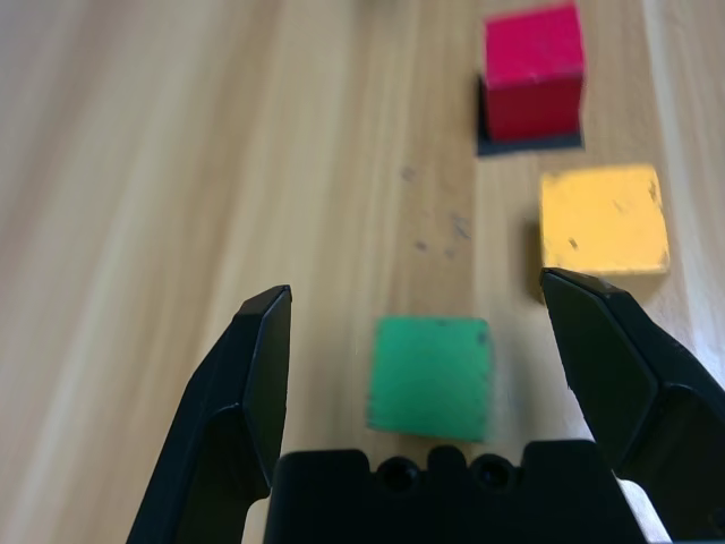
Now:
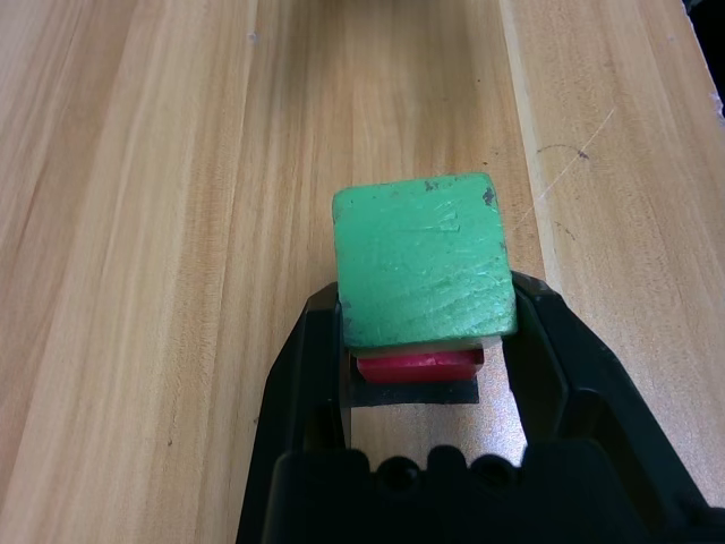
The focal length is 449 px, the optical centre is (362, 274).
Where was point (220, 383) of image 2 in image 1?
[385, 155]
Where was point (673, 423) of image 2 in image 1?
out of view
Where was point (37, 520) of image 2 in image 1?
[262, 241]
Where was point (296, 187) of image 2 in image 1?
[442, 25]
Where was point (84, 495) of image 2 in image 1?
[291, 227]
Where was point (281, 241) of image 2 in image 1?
[430, 62]
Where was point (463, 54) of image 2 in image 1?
out of view
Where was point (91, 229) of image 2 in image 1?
[289, 71]
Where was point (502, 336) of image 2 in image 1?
on the gripper
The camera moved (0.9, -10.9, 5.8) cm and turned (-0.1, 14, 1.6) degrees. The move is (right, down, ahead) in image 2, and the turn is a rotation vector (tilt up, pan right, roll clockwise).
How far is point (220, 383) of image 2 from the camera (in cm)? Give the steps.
Same point in image 1: (385, 155)
Lens distortion: small
Corrected for the turn = (385, 155) rotated by (0.1, -14, -1.6) degrees = (271, 153)
Shift in y = 153 − 383 = -230 px
Pixels from centre = 153 − 274 = -121 px
Depth = (focal length × move down − pixels from centre × move ahead) ÷ shift = (449 × (-10.9) − (-121) × 5.8) ÷ (-230) = (-4894.1 − (-701.8)) ÷ (-230) = -4192.3 ÷ (-230) = 18.2 cm
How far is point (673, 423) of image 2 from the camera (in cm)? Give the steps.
Same point in image 1: out of view, so can't triangulate
Depth ≈ 15.9 cm
